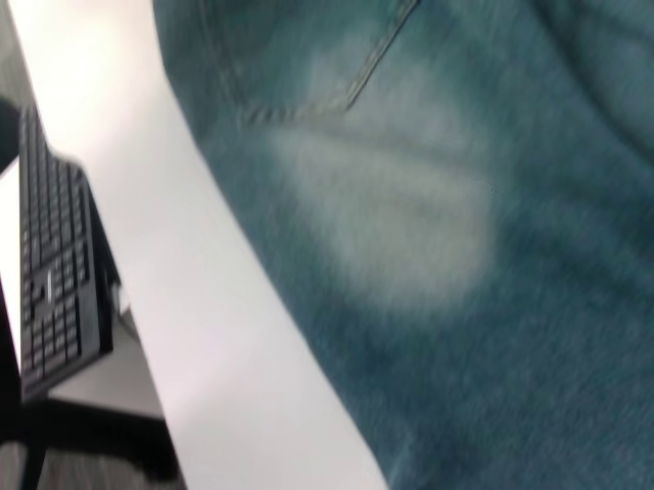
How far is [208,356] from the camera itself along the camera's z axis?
0.301 meters

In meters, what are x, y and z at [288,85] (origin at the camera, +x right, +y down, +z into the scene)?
(-0.025, -0.089, 0.343)

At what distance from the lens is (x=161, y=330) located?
1.069 ft

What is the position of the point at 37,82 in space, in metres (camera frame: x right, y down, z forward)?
(-0.240, -0.133, 0.506)

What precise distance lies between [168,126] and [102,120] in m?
0.072

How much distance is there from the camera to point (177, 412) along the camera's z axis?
0.982 ft

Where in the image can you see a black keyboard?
(57, 265)

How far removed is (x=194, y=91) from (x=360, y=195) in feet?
0.495

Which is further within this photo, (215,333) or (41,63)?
(41,63)

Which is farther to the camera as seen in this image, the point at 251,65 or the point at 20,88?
the point at 20,88

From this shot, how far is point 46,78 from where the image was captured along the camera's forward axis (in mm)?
500

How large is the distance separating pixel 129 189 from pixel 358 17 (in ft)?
0.570

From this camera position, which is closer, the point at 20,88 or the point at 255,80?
the point at 255,80

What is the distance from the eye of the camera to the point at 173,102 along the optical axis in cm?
39.5

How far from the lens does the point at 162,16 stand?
0.400 metres

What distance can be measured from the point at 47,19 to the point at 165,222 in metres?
0.294

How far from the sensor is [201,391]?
0.970ft

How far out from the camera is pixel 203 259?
0.330m
